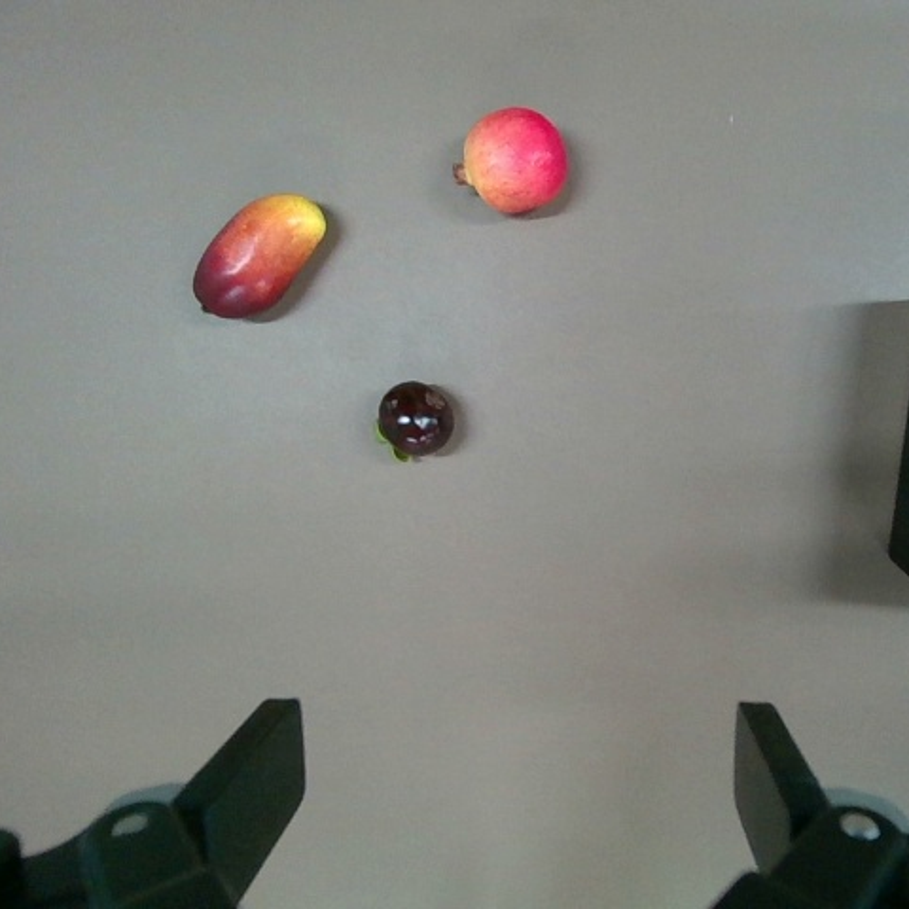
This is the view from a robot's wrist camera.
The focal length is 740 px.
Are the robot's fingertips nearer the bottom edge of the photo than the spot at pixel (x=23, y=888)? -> no
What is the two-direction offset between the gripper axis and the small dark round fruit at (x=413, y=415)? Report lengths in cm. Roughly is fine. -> left 11 centimeters; up 6 centimeters
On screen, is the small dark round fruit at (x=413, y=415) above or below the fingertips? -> above
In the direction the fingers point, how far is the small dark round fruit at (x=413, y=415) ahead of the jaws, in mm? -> around 419 millimeters
